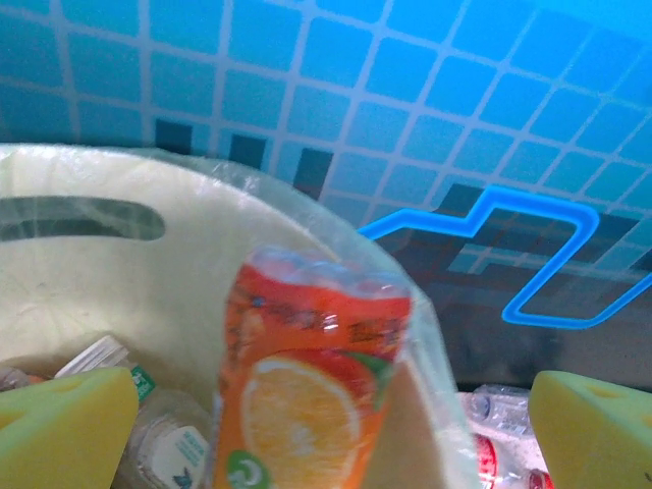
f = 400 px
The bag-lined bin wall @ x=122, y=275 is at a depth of 23.7 centimetres.
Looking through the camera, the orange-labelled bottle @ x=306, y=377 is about 11.2 centimetres away.
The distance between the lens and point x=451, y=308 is 38.3 centimetres.
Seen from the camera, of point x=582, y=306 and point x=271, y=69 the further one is point x=582, y=306.
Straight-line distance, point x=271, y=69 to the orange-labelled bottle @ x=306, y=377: 16.5 centimetres.
